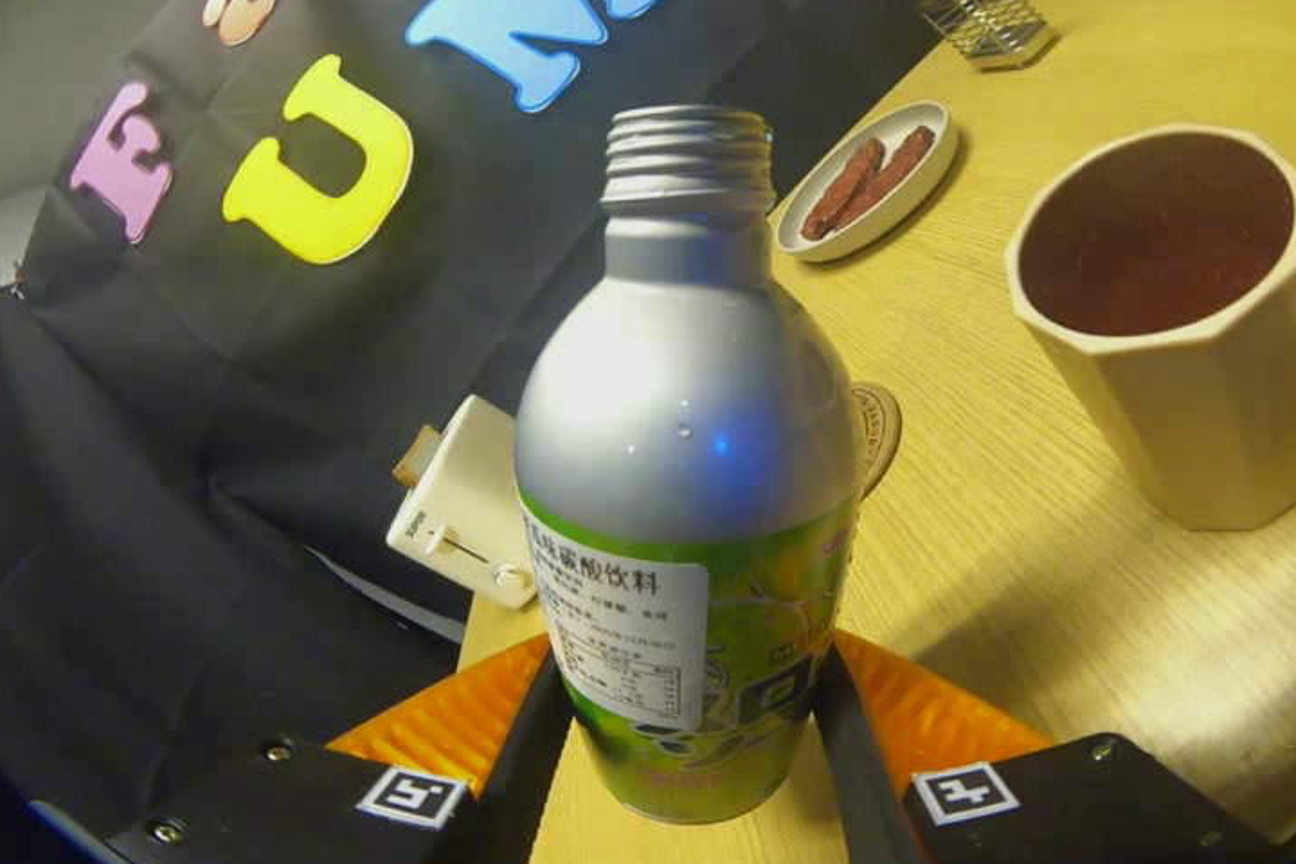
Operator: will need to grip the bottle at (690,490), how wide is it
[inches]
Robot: ~2.2 inches
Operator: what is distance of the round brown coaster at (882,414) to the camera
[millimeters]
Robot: ~333 millimeters
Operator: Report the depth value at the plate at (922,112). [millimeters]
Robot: ~476 millimeters
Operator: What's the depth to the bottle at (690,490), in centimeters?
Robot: ~8.2 centimeters
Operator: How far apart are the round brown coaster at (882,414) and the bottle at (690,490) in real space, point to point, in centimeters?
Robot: ~27.4 centimeters
